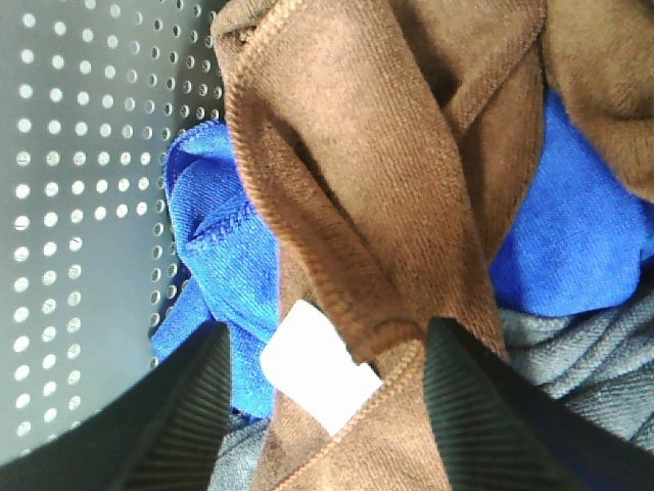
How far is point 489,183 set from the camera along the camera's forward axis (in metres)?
0.162

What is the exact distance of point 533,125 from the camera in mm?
164

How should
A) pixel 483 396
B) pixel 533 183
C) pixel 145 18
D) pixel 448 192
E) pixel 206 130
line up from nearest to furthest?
1. pixel 483 396
2. pixel 448 192
3. pixel 533 183
4. pixel 145 18
5. pixel 206 130

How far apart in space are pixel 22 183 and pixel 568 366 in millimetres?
185

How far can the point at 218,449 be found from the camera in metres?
0.108

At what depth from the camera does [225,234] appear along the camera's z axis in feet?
0.622

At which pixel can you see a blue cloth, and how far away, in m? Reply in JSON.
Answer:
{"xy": [220, 247], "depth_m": 0.190}

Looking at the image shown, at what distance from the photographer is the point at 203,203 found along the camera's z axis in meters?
0.207

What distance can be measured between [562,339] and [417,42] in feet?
0.354

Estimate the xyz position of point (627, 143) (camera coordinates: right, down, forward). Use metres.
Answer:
(0.087, -0.023, 0.147)

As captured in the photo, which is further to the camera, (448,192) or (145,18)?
(145,18)

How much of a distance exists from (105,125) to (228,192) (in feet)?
0.173

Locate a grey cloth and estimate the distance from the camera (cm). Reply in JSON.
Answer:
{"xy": [593, 358], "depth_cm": 16.7}

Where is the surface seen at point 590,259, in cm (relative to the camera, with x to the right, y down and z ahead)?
(8.4, 1.2, 16.2)

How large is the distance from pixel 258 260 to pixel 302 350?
0.052 metres

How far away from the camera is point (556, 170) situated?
0.165 metres

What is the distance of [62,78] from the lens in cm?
16.4

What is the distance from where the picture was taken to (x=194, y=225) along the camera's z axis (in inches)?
8.03

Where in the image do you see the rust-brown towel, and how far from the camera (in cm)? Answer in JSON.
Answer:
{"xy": [358, 195], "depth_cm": 14.4}

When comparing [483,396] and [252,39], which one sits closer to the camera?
[483,396]
